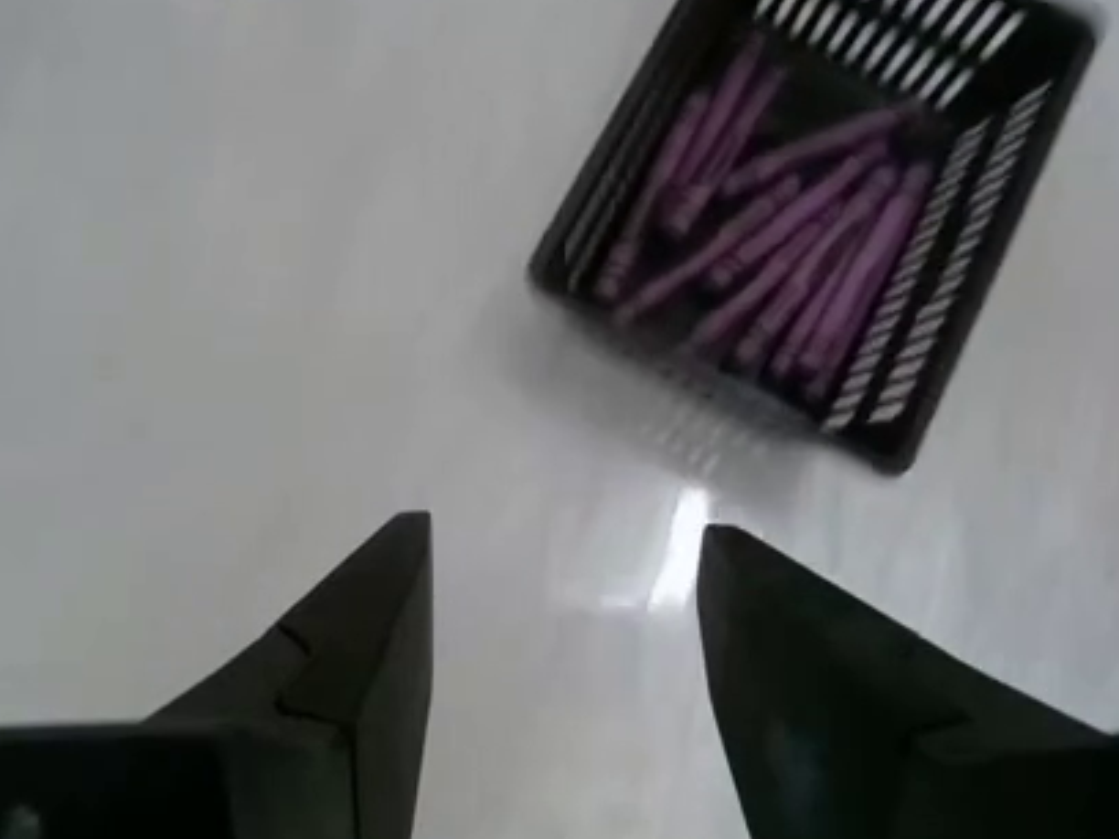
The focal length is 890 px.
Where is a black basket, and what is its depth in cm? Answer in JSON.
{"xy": [876, 6], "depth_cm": 28.3}
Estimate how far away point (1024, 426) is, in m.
0.289
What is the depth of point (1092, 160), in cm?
30.7
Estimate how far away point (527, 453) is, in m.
0.283
